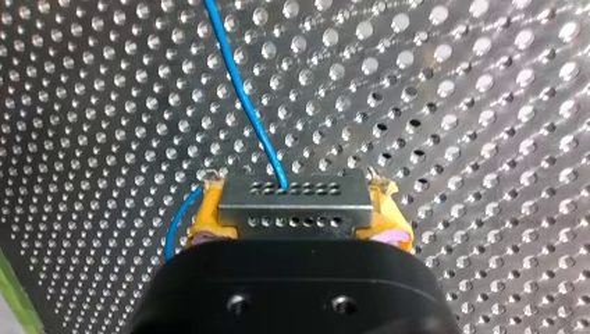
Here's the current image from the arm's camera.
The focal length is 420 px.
quick q: the grey connector at (291, 187) under 20 centimetres from the cam?
Yes.
Is the spot at pixel (560, 14) less than 8.7 centimetres out from the lens?
No.
What is the depth value of the spot at pixel (164, 176), in centimetres?
33.0 centimetres.
What's the distance to the spot at pixel (532, 66) from the camera position, in centimetres?
22.0 centimetres.
What's the distance between the spot at pixel (216, 188) and the grey connector at (291, 187), in centimetres?
2.4 centimetres.
Say which is nearer to the lens: the spot at pixel (557, 121) or the spot at pixel (262, 212).
The spot at pixel (262, 212).
